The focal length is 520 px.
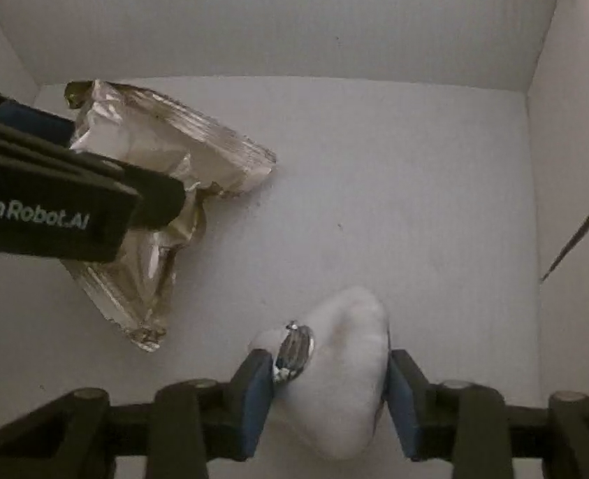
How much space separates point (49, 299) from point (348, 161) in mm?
151

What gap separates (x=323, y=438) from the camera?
0.413 feet

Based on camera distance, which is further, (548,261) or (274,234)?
(274,234)

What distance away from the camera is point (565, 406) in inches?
3.16

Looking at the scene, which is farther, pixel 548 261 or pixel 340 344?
pixel 548 261

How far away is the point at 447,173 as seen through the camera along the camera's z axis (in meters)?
0.221

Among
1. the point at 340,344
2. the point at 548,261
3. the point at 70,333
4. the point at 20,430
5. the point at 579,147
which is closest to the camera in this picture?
the point at 20,430

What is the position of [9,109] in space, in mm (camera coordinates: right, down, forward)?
(-103, -46, 162)

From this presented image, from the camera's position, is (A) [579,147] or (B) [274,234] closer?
(A) [579,147]

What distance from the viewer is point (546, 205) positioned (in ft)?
0.632

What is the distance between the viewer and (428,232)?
211 millimetres

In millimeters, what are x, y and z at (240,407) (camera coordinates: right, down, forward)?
(-11, 33, 98)

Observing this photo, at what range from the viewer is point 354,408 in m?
0.124

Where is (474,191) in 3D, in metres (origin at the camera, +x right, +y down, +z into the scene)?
(0.078, -0.021, 0.216)

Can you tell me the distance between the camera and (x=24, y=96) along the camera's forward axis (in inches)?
10.52

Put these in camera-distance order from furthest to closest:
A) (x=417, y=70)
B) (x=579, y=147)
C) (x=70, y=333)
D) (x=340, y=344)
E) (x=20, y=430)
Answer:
(x=417, y=70) > (x=70, y=333) > (x=579, y=147) > (x=340, y=344) > (x=20, y=430)

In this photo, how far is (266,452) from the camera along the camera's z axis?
0.180 meters

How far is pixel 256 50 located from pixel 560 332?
0.186 meters

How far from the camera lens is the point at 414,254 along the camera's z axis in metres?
0.208

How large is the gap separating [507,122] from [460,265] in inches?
3.10

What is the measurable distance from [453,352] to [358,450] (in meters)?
0.077

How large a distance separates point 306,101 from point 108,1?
0.364 feet

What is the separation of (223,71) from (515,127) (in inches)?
5.86
